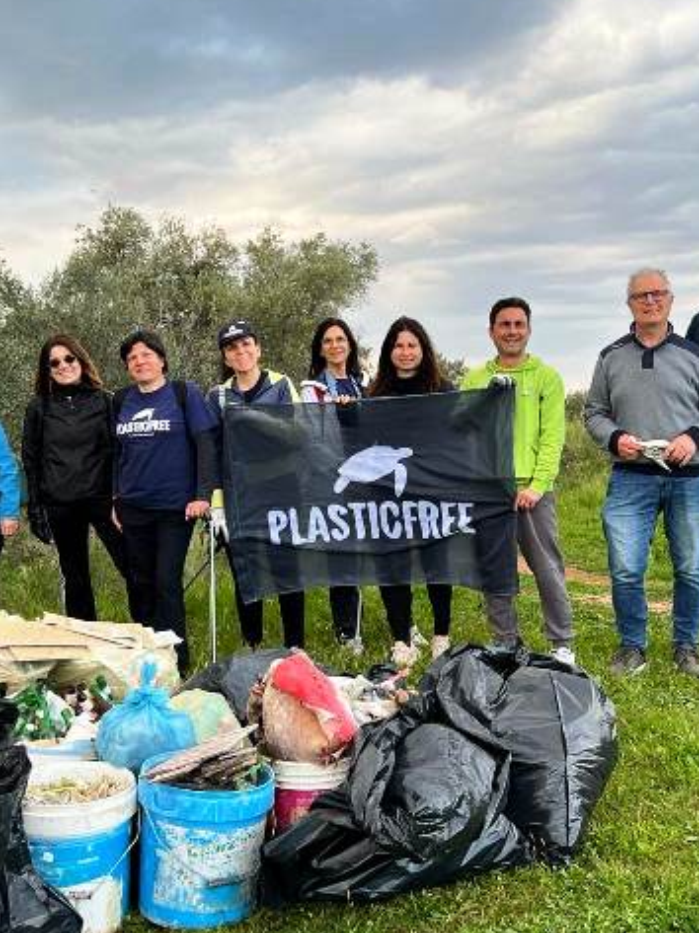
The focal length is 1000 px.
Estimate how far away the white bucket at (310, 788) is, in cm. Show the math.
Edge pixels: (272, 769), (347, 769)
Real span: about 23.5 cm
Apparent span = 347 - 272 = 75 px
Distance from the camera = focal length * real span / apparent span = 1000 * 23.5 / 75 = 313.3 cm
